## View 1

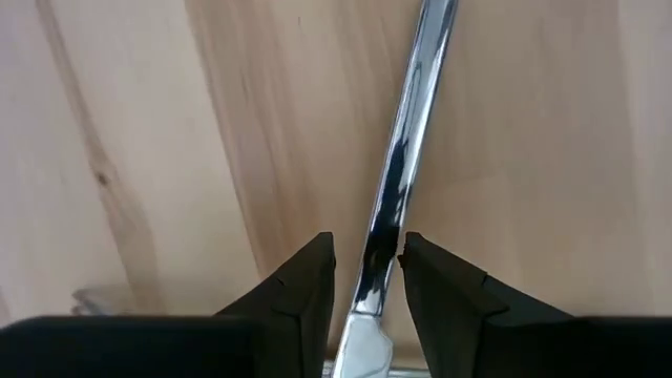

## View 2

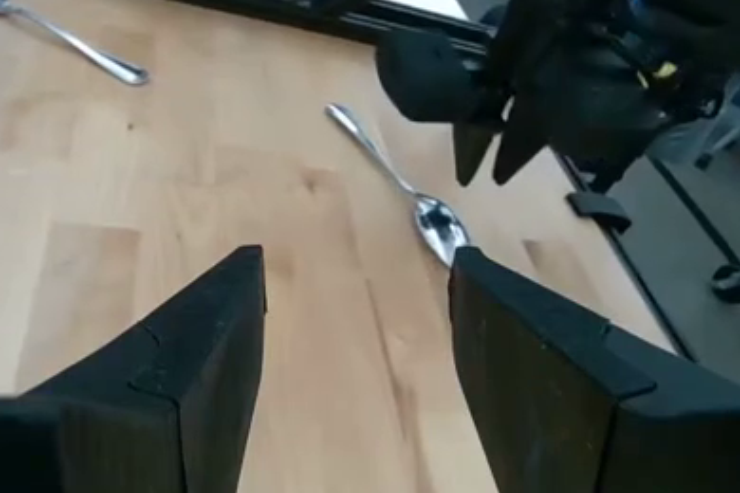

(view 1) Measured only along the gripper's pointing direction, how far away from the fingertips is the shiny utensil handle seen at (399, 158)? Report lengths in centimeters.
1.8
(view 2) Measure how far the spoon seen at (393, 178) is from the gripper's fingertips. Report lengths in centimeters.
36.7
